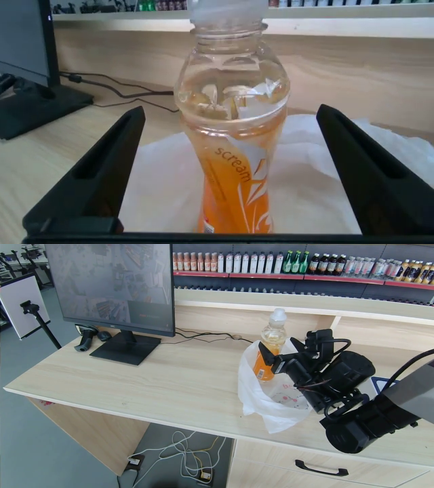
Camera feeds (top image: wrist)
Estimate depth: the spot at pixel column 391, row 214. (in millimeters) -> 69 millimeters
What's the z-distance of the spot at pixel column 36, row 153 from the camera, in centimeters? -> 30.8 centimeters
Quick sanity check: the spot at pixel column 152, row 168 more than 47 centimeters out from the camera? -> No
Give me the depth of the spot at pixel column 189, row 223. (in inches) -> 8.1 inches
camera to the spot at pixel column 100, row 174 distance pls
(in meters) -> 0.077 meters
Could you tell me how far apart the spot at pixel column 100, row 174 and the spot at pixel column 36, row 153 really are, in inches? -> 12.4 inches
